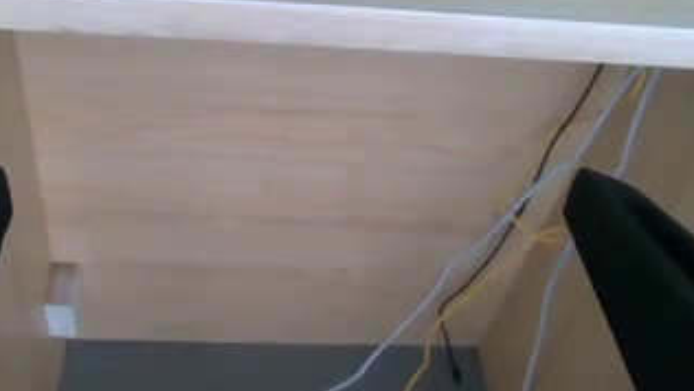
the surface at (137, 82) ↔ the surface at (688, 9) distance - 677 millimetres
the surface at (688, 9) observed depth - 342 millimetres
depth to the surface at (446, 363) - 1342 millimetres
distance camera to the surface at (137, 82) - 887 millimetres
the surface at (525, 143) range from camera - 1045 millimetres
